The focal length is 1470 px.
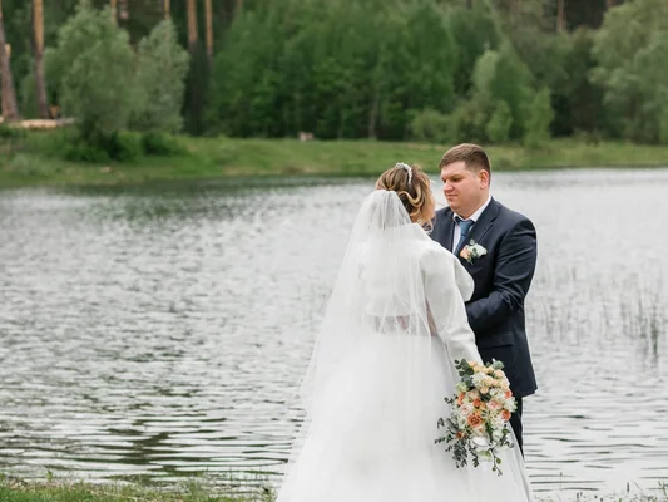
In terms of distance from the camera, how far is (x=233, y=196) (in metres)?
62.2

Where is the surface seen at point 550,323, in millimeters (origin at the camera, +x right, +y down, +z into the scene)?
(3445, 1145, 23326)

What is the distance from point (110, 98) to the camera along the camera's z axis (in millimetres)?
75222

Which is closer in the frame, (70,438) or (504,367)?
(504,367)

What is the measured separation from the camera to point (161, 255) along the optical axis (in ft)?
125

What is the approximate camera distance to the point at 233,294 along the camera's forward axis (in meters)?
29.5

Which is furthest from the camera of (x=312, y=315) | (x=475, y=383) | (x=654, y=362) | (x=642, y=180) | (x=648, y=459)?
(x=642, y=180)

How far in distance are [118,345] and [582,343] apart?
7090 millimetres

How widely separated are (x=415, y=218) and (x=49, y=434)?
28.7 feet

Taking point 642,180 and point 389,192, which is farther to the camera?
point 642,180

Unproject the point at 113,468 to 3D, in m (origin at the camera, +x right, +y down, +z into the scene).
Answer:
(-2.04, 2.02, 13.58)

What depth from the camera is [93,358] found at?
70.4 ft

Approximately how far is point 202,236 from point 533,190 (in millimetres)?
23312

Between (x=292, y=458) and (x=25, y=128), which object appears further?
(x=25, y=128)

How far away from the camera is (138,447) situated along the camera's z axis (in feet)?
48.3

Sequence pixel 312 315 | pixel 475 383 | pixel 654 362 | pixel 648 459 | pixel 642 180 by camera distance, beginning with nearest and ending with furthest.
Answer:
pixel 475 383 → pixel 648 459 → pixel 654 362 → pixel 312 315 → pixel 642 180

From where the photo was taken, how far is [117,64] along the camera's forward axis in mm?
76099

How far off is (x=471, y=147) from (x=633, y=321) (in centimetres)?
1611

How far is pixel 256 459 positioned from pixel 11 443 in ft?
9.04

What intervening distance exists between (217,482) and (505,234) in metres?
5.15

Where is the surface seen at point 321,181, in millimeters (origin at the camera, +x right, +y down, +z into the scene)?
(-641, -3558, 74997)

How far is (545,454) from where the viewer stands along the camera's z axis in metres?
14.1

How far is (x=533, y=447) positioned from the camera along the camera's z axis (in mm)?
14485
